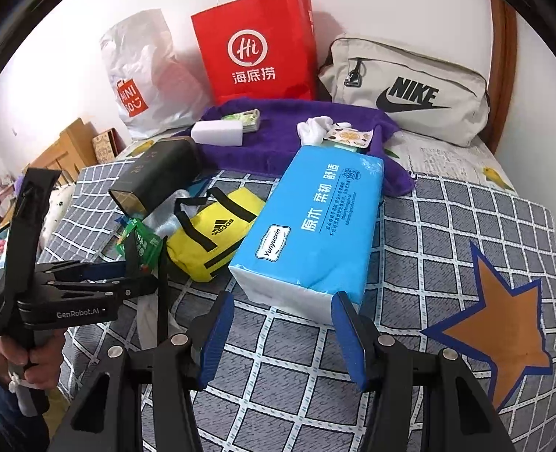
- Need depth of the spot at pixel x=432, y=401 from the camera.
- It's about 1.8 inches away.
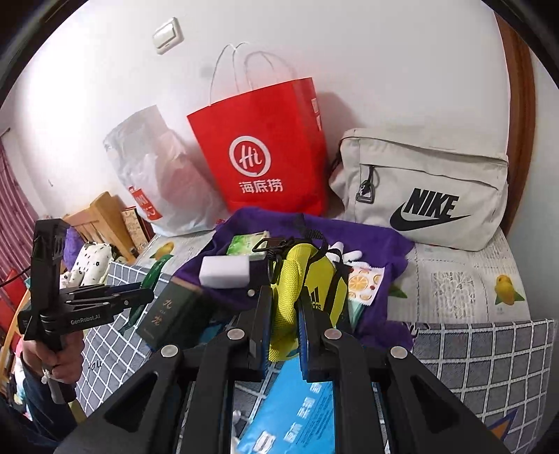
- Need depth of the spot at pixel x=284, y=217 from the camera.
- It's about 16.6 inches away.
